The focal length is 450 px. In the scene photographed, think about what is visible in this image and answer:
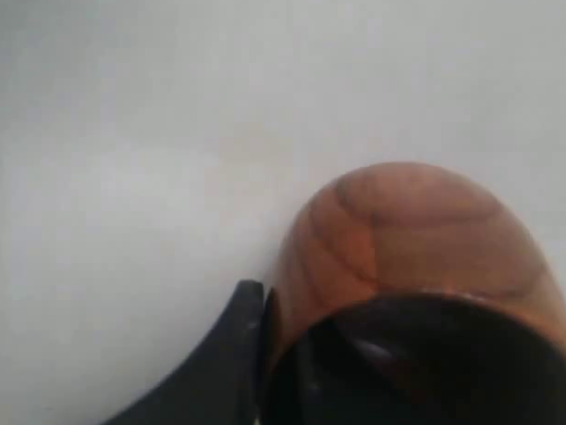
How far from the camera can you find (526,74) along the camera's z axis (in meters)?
0.173

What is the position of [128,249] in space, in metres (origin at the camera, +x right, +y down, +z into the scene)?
(-0.067, 0.016, 0.197)

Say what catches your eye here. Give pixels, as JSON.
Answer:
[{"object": "dark reddish-brown wooden cup", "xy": [417, 239]}]

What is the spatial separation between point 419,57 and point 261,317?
122 mm

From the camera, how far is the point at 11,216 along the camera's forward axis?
190mm

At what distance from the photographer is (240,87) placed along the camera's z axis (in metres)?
0.174

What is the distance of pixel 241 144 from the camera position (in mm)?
182

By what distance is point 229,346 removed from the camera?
8.4cm

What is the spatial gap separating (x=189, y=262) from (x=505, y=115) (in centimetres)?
14.2

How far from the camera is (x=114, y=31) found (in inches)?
6.54

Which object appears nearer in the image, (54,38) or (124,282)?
(54,38)

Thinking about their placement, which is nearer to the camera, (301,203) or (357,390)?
(357,390)

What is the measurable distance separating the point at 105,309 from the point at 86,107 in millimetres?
89

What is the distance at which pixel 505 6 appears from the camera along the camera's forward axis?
0.536 feet

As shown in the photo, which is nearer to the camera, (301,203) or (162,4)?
(162,4)

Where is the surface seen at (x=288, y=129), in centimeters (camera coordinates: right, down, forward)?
(0.2, -3.3, 18.0)

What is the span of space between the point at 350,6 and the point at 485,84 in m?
0.059

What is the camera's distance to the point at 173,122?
0.178 meters
